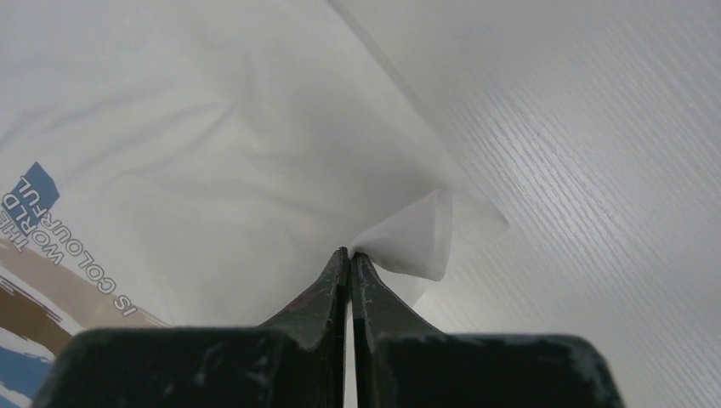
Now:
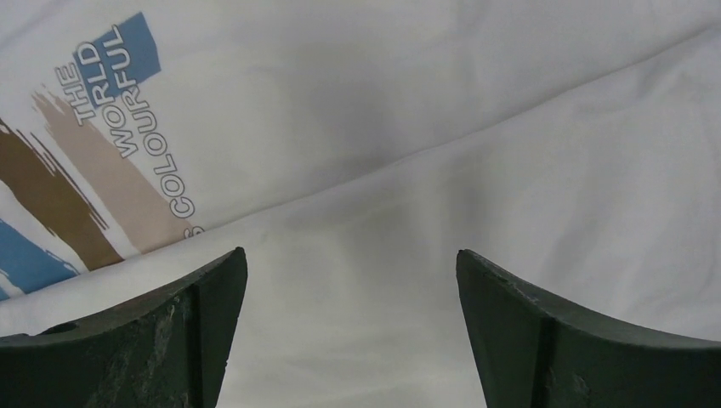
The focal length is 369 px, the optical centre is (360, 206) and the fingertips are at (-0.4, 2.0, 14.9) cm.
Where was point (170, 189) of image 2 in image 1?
[94, 276]
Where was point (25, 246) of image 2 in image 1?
[9, 356]
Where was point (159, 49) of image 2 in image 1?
[55, 182]
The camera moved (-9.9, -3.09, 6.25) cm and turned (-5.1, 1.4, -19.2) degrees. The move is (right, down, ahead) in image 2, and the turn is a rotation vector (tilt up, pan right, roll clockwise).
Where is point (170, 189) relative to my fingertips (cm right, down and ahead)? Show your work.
Match in image 1: (94, 276)
Lens distortion: small
With the camera's turn undone = (94, 276) rotated by (5.1, -1.4, 19.2) degrees = (78, 150)
Disparity in x = 78 − 170 = -92 px
Pixels from centre = 78 − 360 = -282 px
Depth = (focal length × move right − pixels from centre × move ahead) / disparity = (369 × (-9.9) − (-282) × 6.25) / (-92) = (-3653.1 − (-1762.5)) / (-92) = -1890.6 / (-92) = 20.6 cm
Right of the camera ≈ -10.8 cm
Down from the camera ≈ -0.9 cm
Offset = (right, down, depth) − fingertips = (-10.8, -0.9, 20.6) − (-0.4, 2.0, 14.9) = (-10.4, -2.9, 5.7) cm
Is that point where the fingertips would close? no
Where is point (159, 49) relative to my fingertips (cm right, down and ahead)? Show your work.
Match in image 1: (55, 182)
Lens distortion: small
With the camera's turn undone = (55, 182) rotated by (5.1, -1.4, 19.2) degrees = (64, 43)
Disparity in x = 64 − 159 = -95 px
Pixels from centre = 64 − 360 = -296 px
Depth = (focal length × move right − pixels from centre × move ahead) / disparity = (369 × (-9.9) − (-296) × 6.25) / (-95) = (-3653.1 − (-1850)) / (-95) = -1803.1 / (-95) = 19.0 cm
Right of the camera ≈ -10.6 cm
Down from the camera ≈ -8.1 cm
Offset = (right, down, depth) − fingertips = (-10.6, -8.1, 19.0) − (-0.4, 2.0, 14.9) = (-10.2, -10.1, 4.1) cm
Is that point where the fingertips would close? no
